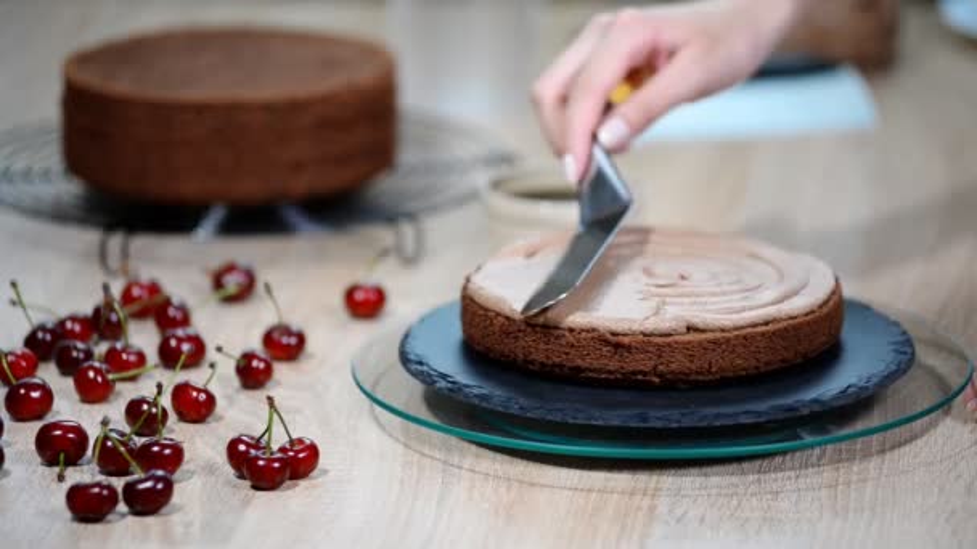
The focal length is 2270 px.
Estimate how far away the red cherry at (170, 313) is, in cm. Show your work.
Edges: (153, 319), (189, 309)
Physical size ~ 2.1 cm
Size in the image = sqrt((189 - 153)**2 + (319 - 309)**2) = 37 px
Distance = focal length * physical size / size in the image = 2270 * 2.1 / 37 = 128.8 cm
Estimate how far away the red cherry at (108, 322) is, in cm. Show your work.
Edges: (108, 303), (108, 340)
Physical size ~ 2.1 cm
Size in the image = 340 - 303 = 37 px
Distance = focal length * physical size / size in the image = 2270 * 2.1 / 37 = 128.8 cm
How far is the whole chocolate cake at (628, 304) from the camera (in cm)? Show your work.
Edges: (460, 304), (843, 304)
Physical size ~ 18.2 cm
Size in the image = 843 - 460 = 383 px
Distance = focal length * physical size / size in the image = 2270 * 18.2 / 383 = 107.9 cm
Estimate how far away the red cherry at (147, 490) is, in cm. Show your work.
Edges: (121, 493), (173, 493)
Physical size ~ 2.3 cm
Size in the image = 173 - 121 = 52 px
Distance = focal length * physical size / size in the image = 2270 * 2.3 / 52 = 100.4 cm
